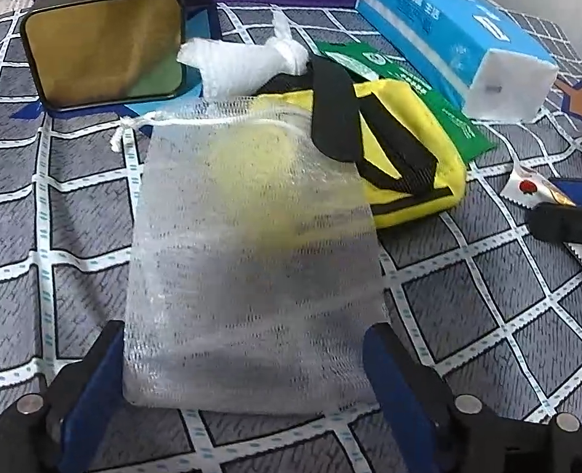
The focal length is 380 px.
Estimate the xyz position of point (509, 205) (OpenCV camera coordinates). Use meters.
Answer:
(0.120, -0.016, 0.181)

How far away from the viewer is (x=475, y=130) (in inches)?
7.98

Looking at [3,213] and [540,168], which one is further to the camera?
[540,168]

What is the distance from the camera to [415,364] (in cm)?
8.8

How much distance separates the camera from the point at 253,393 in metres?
0.104

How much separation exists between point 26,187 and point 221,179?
0.089m

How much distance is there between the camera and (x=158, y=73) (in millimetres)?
170

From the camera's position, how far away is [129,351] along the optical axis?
97mm

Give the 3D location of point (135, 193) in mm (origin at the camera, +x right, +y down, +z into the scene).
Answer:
(-62, -17, 142)

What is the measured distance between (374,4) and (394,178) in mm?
203

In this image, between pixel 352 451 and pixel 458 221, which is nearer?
pixel 352 451

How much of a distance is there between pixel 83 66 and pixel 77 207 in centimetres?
7.7

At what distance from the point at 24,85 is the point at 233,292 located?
0.185 m

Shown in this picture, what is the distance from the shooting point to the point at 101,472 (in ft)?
0.276

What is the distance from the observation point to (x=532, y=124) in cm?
23.6

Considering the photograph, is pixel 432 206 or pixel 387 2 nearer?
pixel 432 206

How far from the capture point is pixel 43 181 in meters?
0.130

